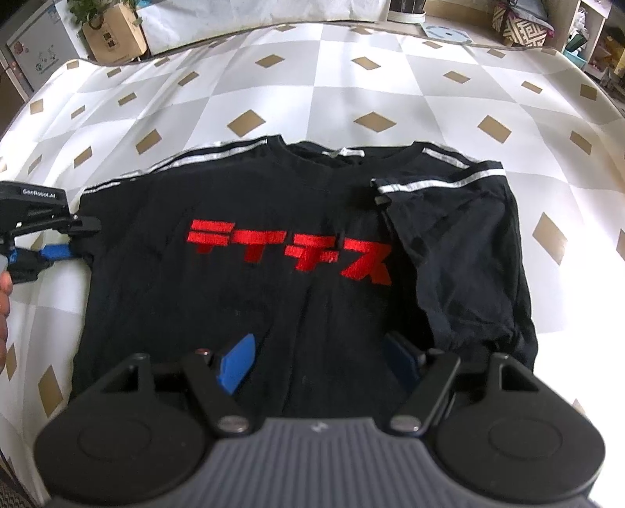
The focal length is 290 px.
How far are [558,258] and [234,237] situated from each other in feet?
0.988

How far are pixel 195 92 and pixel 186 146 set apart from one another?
15.7 cm

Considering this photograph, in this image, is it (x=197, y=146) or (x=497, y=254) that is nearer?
(x=497, y=254)

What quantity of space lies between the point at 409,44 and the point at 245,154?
49.1cm

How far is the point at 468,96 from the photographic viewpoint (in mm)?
357

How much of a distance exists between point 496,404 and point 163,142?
0.454m

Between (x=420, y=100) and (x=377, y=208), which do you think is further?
(x=420, y=100)

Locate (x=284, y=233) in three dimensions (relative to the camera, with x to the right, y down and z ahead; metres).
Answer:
(-0.029, -0.031, 0.231)

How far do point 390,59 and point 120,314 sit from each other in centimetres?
56.6

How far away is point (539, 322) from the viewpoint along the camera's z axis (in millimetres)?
190

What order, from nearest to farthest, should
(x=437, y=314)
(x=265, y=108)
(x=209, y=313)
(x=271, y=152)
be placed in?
1. (x=437, y=314)
2. (x=209, y=313)
3. (x=271, y=152)
4. (x=265, y=108)

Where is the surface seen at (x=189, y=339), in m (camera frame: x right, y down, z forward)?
(-0.103, 0.053, 0.209)

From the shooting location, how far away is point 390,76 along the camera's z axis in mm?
391

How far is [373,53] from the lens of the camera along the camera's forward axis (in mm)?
425

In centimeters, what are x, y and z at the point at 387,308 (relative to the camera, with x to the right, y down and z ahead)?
(4.8, 2.5, 20.4)

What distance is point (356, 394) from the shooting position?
186 millimetres

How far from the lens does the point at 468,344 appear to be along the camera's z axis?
184mm

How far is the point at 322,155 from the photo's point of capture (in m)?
0.268

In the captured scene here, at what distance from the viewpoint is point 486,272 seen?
205mm

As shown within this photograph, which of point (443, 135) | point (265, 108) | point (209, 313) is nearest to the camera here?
point (209, 313)

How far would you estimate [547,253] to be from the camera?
0.705 ft

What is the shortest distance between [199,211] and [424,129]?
0.280m

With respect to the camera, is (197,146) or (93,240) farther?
(197,146)
